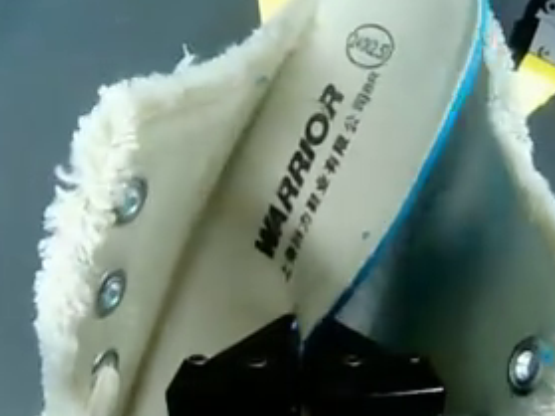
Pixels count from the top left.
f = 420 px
Could you figure out which of the spot at pixel (323, 180) and the spot at pixel (22, 281) is farther away?
=> the spot at pixel (22, 281)
Could you figure out which of the spot at pixel (526, 70) and the spot at pixel (16, 301) is farther away?
=> the spot at pixel (16, 301)
Could you figure out which of the spot at pixel (160, 52) and the spot at pixel (285, 223) is farther away?
=> the spot at pixel (160, 52)
I'd like to know the distance between the spot at pixel (16, 301) and the spot at pixel (285, 223). (Unit: inches)
=> approx. 5.5 inches
Give me the depth of the spot at pixel (265, 198). (Unit: inches)
=> approx. 4.1 inches
